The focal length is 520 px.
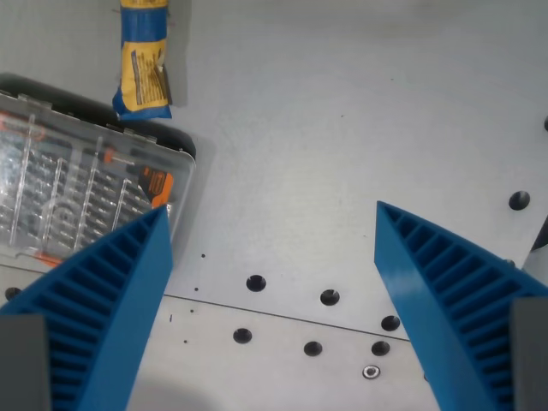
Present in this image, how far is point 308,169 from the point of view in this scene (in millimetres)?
430

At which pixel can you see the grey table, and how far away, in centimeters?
(342, 111), 41.0 centimeters

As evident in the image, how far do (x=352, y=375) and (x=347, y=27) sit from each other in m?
0.330

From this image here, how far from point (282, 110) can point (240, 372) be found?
0.267 m

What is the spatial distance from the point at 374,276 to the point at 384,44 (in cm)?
20.3

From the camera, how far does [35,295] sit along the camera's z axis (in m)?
0.104

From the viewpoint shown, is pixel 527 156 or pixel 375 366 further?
pixel 375 366

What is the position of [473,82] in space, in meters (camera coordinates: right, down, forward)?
(0.151, -0.099, 0.401)

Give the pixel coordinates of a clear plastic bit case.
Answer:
[81, 188]

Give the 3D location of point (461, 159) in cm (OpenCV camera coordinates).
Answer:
(15.2, -4.2, 42.8)

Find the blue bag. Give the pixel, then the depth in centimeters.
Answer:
(142, 58), 36.0 centimeters

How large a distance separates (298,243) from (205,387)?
0.612 ft

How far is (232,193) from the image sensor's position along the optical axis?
438 millimetres

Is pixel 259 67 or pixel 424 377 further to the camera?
pixel 424 377

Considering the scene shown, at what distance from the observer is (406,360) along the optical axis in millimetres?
512

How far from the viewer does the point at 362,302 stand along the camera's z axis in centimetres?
48.5

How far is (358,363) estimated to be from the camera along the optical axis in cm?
51.4

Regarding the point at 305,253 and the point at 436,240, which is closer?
the point at 436,240

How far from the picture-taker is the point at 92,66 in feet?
1.294

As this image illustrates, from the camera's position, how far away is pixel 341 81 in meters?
0.400
